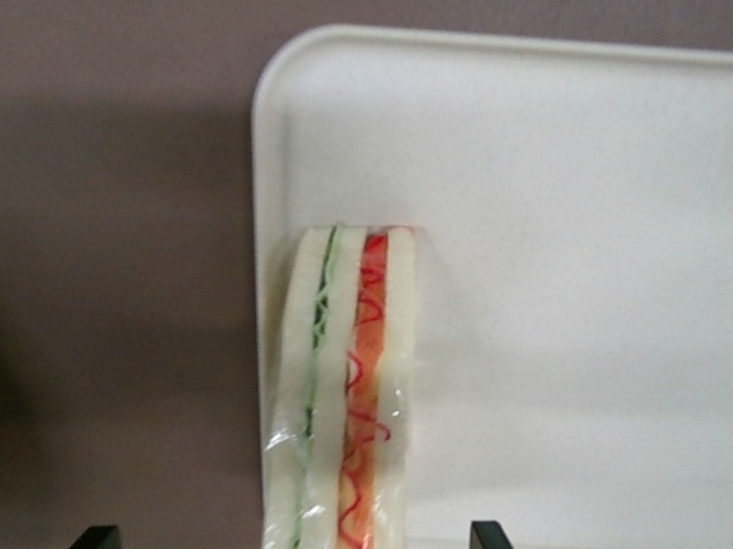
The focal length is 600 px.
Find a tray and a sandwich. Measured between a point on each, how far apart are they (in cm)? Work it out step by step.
Tray: pixel (614, 269), depth ≈ 25.6 cm
Sandwich: pixel (342, 437), depth ≈ 20.6 cm
Gap across the image ≈ 13.1 cm
Depth gap = 25.6 - 20.6 = 5.0 cm
Distance = √(gap across the image² + depth gap²) = √(13.1² + 5.0²) = 14.0 cm
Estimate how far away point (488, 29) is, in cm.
21.8
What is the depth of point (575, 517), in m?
0.319
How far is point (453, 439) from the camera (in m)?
0.299
